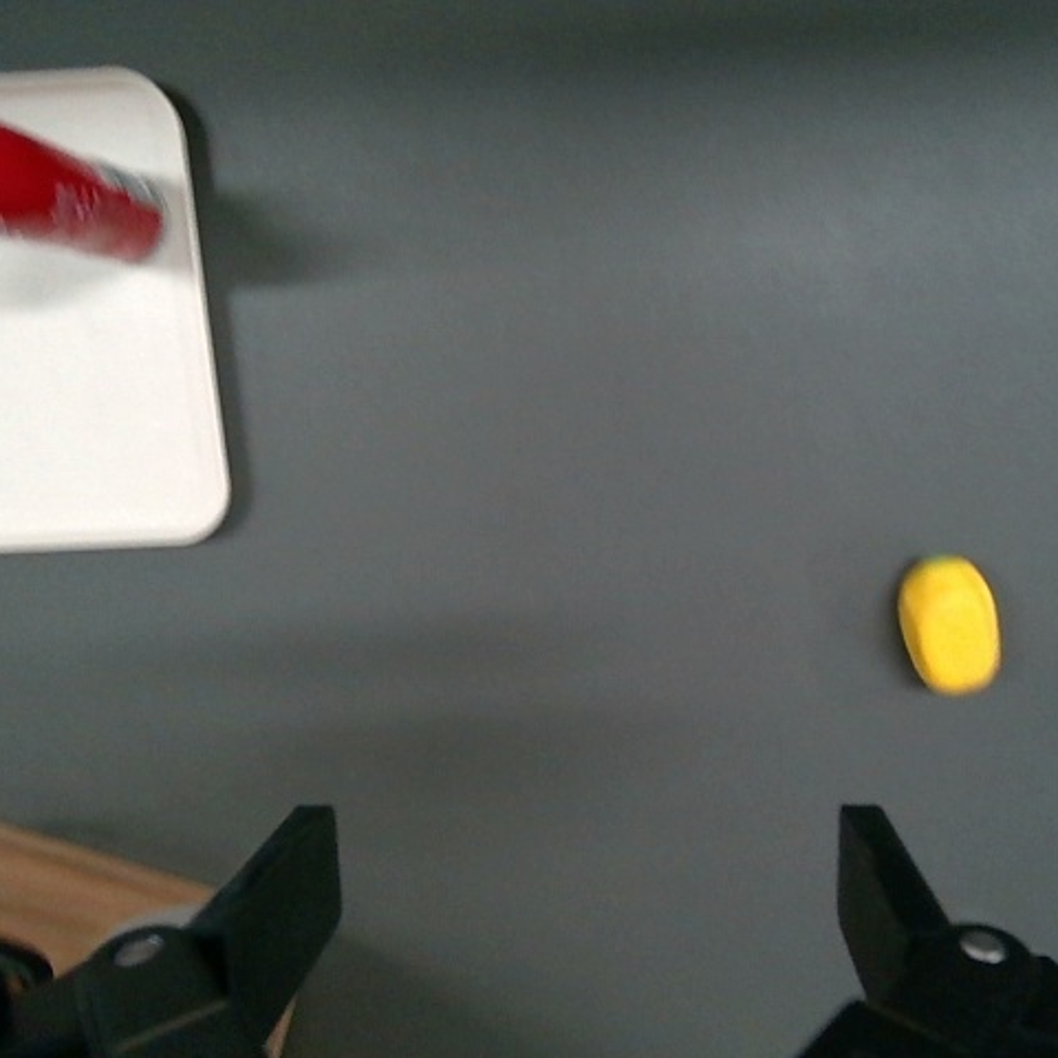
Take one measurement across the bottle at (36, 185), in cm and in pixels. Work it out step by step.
Actual size ~ 4.5 cm
Endpoints: (22, 237), (48, 143)
Size in the image = sqrt((48 - 22)**2 + (237 - 143)**2) = 98 px
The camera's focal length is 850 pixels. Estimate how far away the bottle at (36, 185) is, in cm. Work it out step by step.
Distance = focal length * actual size / size in the image = 850 * 4.5 / 98 = 39.0 cm
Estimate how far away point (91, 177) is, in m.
0.422
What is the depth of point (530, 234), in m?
0.488
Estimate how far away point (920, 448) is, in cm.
50.8
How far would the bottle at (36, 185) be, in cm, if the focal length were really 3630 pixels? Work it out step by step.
Distance = focal length * actual size / size in the image = 3630 * 4.5 / 98 = 166.7 cm
